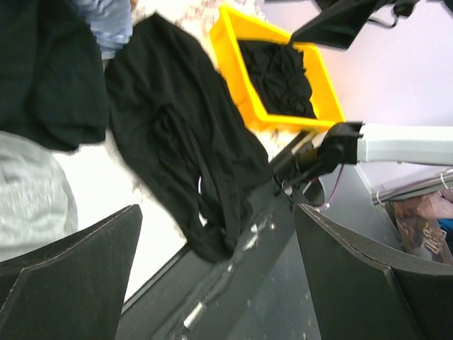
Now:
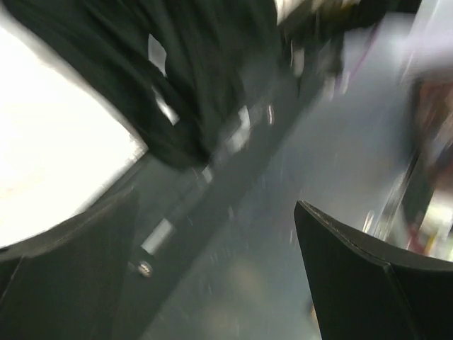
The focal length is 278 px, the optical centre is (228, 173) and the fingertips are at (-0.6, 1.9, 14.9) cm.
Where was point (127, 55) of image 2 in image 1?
[180, 183]
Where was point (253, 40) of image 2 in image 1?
[256, 178]
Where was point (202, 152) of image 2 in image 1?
[226, 249]
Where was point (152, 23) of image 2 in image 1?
[197, 168]
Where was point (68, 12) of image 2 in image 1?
[151, 161]
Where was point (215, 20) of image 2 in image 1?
[231, 163]
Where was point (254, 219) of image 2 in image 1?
[268, 312]
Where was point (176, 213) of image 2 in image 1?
[208, 297]
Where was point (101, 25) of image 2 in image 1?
[167, 168]
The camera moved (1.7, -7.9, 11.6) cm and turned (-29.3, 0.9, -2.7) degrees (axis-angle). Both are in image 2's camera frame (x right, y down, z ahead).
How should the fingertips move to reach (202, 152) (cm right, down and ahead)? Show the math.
Match in image 1: (226, 249)
Lens distortion: small
With the camera's turn undone = (226, 249) rotated by (29.3, -0.9, 2.7) degrees = (221, 103)
Shift in y = 103 − 152 = -49 px
Pixels from centre = 103 − 173 = -70 px
Depth = (focal length × move down − pixels from centre × move ahead) / shift = (278 × (-7.9) − (-70) × 11.6) / (-49) = (-2196.2 − (-812)) / (-49) = -1384.2 / (-49) = 28.2 cm
Right of the camera = (x − centre x) × depth / focal length = (202 − 228) × 28.2 / 278 = -2.6 cm
Down from the camera = (y − centre y) × depth / focal length = (152 − 173) × 28.2 / 278 = -2.1 cm
From the fingertips = (right, down, depth) − fingertips = (-2.6, -2.1, 28.2) − (-0.6, 1.9, 14.9) = (-2.0, -4.0, 13.3) cm
Is that point where the fingertips would close? no
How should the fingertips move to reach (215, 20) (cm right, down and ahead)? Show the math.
Match in image 1: (231, 163)
Lens distortion: small
With the camera's turn undone = (231, 163) rotated by (29.3, -0.9, 2.7) degrees = (231, 4)
Shift in x = 231 − 215 = 16 px
Pixels from centre = 231 − 228 = 3 px
Depth = (focal length × move right − pixels from centre × move ahead) / shift = (278 × 1.7 − 3 × 11.6) / 16 = (472.6 − 34.8) / 16 = 437.8 / 16 = 27.4 cm
Right of the camera = (x − centre x) × depth / focal length = (215 − 228) × 27.4 / 278 = -1.3 cm
Down from the camera = (y − centre y) × depth / focal length = (20 − 173) × 27.4 / 278 = -15.1 cm
From the fingertips = (right, down, depth) − fingertips = (-1.3, -15.1, 27.4) − (-0.6, 1.9, 14.9) = (-0.7, -17.0, 12.5) cm
Is that point where the fingertips would close? no
